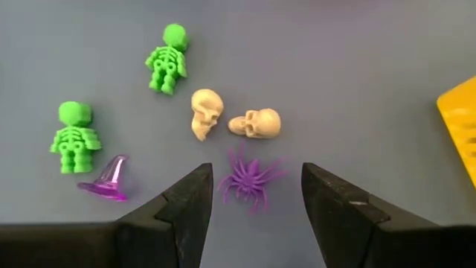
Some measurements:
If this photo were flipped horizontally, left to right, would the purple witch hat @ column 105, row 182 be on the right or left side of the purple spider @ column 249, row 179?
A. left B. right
B. right
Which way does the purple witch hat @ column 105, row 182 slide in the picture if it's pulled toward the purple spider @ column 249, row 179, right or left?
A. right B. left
A. right
